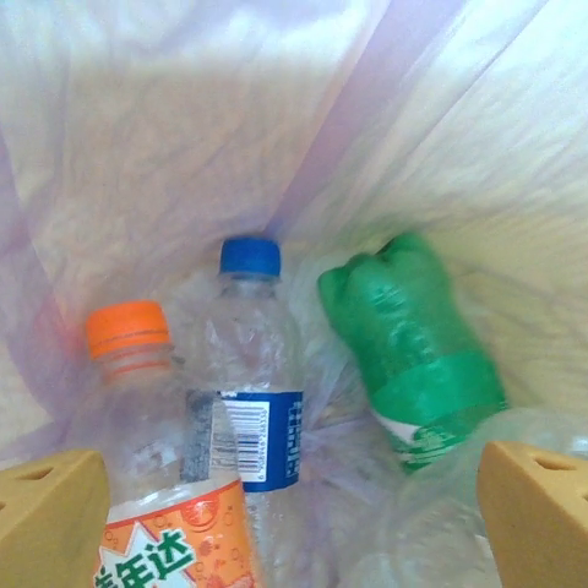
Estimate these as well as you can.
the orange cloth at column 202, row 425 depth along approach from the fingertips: no orange cloth visible
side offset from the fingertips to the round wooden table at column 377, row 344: not in view
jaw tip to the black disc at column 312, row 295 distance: not visible
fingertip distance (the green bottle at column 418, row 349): 136 millimeters
